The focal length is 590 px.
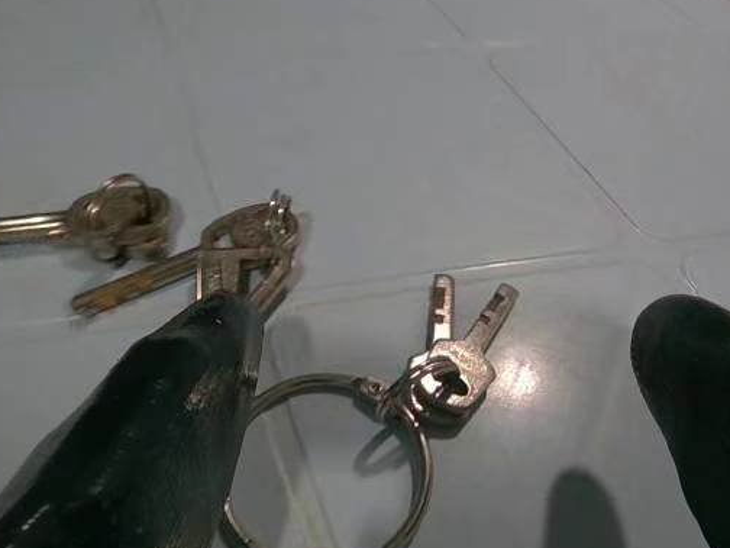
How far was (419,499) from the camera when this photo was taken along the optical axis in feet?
0.35

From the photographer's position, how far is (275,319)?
132mm

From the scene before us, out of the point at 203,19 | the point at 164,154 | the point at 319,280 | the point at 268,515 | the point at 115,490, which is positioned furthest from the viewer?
the point at 203,19

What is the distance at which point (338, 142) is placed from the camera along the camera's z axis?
0.17 m

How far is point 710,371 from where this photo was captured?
0.08 metres

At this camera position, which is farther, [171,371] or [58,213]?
[58,213]

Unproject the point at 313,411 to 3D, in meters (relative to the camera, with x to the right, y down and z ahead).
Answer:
(-0.010, 0.027, 0.119)

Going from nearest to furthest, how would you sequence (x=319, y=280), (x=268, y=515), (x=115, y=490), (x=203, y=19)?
1. (x=115, y=490)
2. (x=268, y=515)
3. (x=319, y=280)
4. (x=203, y=19)

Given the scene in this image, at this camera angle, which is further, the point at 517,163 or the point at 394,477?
the point at 517,163

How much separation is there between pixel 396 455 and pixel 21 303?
8.7 cm

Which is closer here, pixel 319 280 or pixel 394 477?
pixel 394 477

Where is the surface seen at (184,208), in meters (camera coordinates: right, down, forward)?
(-0.045, -0.017, 0.151)

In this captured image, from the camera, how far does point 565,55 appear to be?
21.3cm

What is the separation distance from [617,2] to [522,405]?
202mm

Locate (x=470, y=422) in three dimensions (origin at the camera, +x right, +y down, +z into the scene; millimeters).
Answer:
(21, 30, 118)

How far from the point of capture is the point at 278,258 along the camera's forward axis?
138 millimetres

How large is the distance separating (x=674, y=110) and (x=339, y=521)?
172mm

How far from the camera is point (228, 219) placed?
147 millimetres

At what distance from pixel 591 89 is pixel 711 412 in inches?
5.98

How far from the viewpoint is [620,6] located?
0.24m

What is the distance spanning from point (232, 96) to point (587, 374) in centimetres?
12.9

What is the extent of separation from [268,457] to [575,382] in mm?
67

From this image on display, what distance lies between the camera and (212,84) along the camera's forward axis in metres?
0.18
